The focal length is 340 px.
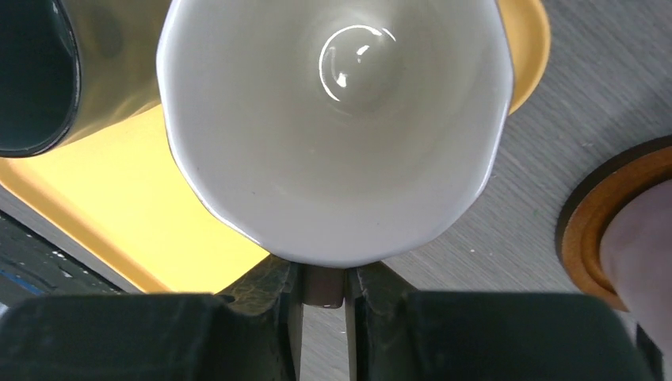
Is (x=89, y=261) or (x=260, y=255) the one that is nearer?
(x=260, y=255)

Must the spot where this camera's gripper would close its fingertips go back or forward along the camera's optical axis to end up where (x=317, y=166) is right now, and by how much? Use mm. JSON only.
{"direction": "back", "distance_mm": 36}

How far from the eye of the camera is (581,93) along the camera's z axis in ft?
0.555

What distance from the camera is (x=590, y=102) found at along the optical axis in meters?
0.170

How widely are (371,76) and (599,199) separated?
0.137 meters

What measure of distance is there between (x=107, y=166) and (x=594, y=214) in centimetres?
30.3

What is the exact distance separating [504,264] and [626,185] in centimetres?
7.8

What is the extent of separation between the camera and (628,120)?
0.560 ft

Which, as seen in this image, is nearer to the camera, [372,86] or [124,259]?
[372,86]

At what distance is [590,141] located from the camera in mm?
178

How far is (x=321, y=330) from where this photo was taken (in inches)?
10.73

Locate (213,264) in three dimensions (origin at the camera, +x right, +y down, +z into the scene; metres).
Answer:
(-0.089, 0.053, 0.259)

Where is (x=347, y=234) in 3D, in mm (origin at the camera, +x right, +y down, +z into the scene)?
(5, 11, 99)

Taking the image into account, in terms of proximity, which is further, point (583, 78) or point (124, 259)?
point (124, 259)

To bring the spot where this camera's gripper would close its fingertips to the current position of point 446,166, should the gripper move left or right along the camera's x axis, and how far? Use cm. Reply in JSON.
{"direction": "right", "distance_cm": 3.5}

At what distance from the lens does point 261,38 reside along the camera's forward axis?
10.7cm

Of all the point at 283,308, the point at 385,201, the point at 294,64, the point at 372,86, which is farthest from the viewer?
the point at 372,86

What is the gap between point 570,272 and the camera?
201 millimetres

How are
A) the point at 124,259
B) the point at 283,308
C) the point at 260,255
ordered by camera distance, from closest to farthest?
the point at 283,308 → the point at 260,255 → the point at 124,259

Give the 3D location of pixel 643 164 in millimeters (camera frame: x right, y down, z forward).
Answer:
(154, -15, 167)

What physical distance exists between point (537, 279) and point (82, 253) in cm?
34.4

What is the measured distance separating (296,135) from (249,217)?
0.124 ft

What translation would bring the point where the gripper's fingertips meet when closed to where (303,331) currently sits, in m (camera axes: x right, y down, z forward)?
(-0.020, 0.092, 0.127)

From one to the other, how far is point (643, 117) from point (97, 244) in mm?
357

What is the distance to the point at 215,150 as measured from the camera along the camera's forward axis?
0.095 metres

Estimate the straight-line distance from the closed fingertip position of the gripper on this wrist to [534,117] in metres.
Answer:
0.127

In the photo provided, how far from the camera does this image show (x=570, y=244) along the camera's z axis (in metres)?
0.193
